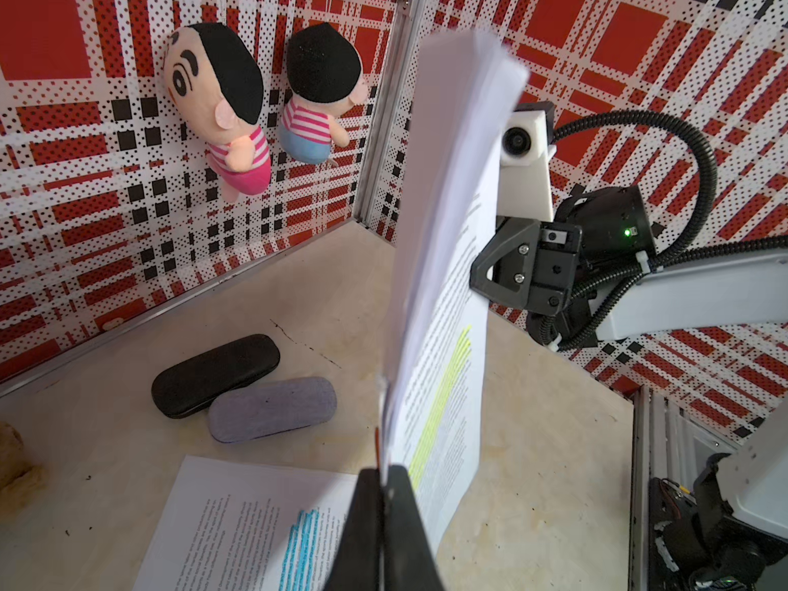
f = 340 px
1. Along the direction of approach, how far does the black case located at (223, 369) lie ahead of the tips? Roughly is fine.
12 inches
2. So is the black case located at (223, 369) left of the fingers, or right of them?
Left
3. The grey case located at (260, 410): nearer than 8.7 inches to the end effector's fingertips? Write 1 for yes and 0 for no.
0
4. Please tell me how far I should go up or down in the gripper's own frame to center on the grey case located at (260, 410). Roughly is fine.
9 inches down
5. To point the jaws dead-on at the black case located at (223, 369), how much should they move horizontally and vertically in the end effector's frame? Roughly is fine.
8 inches left, 8 inches down
